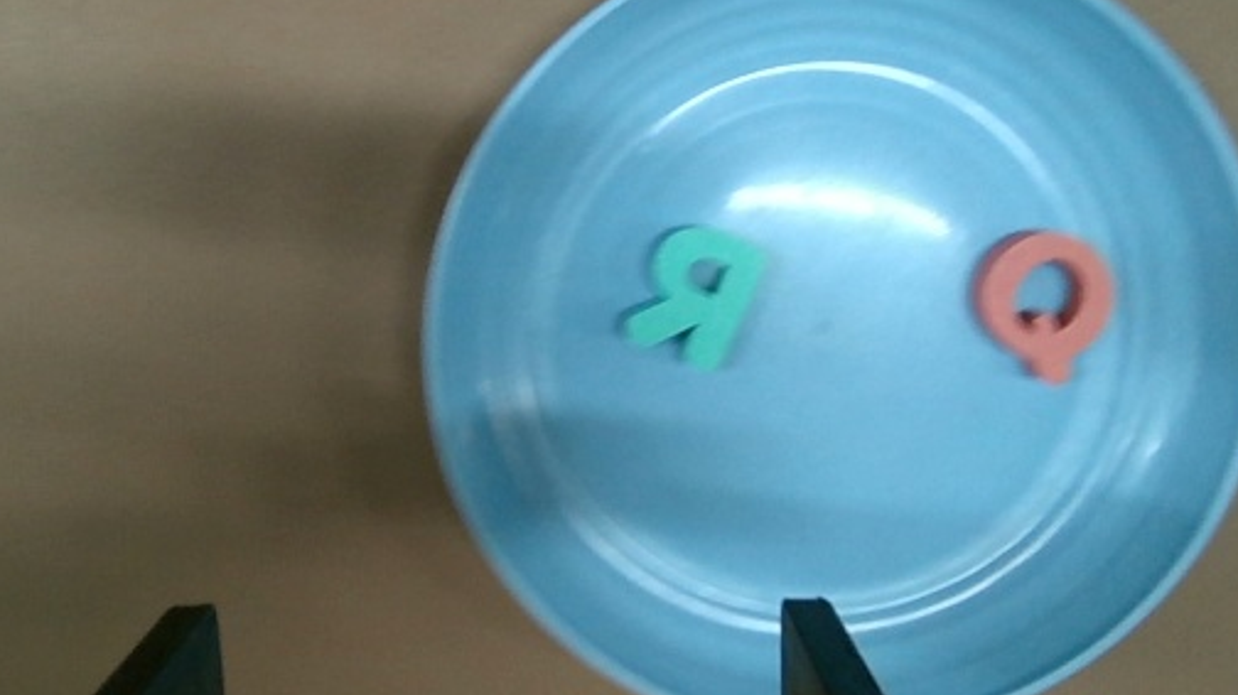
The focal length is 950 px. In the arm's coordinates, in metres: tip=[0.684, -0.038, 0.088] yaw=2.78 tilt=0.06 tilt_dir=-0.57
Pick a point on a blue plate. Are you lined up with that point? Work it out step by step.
Blue plate: at (514, 487)
Spot straight below the gripper: (538, 468)
Error right in the picture ≈ -0.005 m
Error up in the picture ≈ -0.003 m
Picture right, in the arm's axes = (cos(yaw), sin(yaw)) = (cos(2.78), sin(2.78)) = (-0.935, 0.354)
Picture up, in the arm's axes = (-sin(yaw), cos(yaw)) = (-0.354, -0.935)
Move = error right × picture right + error up × picture up = -0.005 × (-0.935, 0.354) + (-0.003) × (-0.354, -0.935) = (0.006, 0.001) m
Target = tip + move = (0.684, -0.038) + (0.006, 0.001) = (0.690, -0.037) m
Length of the move = √(0.006² + 0.001²) = 0.006 m
Lined up (within 0.02 m)? 0.006 < 0.02, so yes
